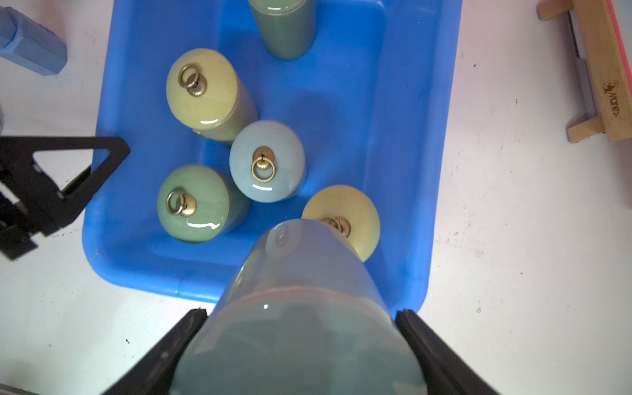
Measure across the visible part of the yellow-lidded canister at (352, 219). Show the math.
Real span ≈ 7.6 cm
Edge pixels: (316, 193), (379, 238)
Span in the image = √((379 - 316)² + (238 - 193)²) = 77 px
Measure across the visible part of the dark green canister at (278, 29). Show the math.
Real span ≈ 7.3 cm
Edge pixels: (258, 29), (315, 29)
Span in the image = 315 - 258 = 57 px
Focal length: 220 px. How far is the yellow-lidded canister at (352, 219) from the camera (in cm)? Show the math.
Depth = focal length × real span / span in the image = 220 × 7.6 / 77 = 21.7 cm
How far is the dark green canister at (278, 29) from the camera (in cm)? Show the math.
Depth = focal length × real span / span in the image = 220 × 7.3 / 57 = 28.2 cm
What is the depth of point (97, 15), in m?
0.34
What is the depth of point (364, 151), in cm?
30.8
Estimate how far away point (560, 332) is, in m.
0.29
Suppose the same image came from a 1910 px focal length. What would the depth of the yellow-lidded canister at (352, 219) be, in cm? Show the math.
Depth = focal length × real span / span in the image = 1910 × 7.6 / 77 = 188.5 cm
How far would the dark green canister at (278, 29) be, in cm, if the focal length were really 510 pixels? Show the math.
Depth = focal length × real span / span in the image = 510 × 7.3 / 57 = 65.3 cm
